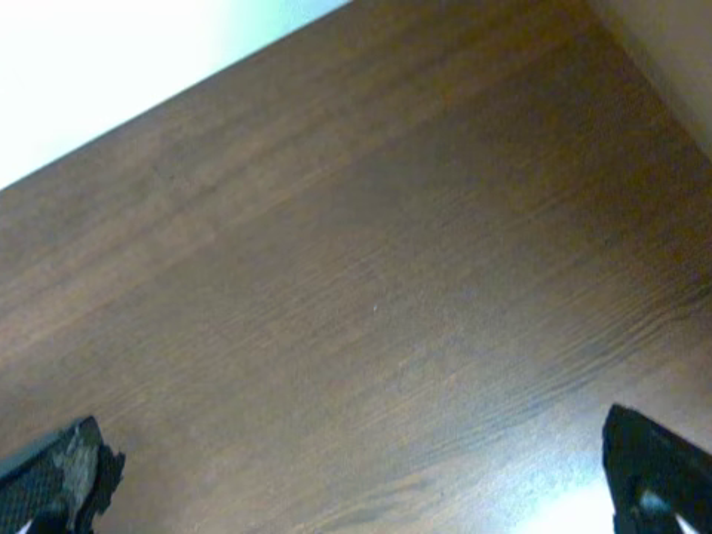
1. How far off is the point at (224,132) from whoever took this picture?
45.2 centimeters.
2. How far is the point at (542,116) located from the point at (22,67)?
44.0 centimeters.
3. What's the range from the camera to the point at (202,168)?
44.4 centimeters.
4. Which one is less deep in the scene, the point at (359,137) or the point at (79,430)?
The point at (79,430).
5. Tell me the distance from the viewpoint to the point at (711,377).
42.3 centimeters.
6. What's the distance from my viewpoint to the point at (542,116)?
46.3 centimeters.
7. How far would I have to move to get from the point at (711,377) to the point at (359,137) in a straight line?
37.2 centimeters.
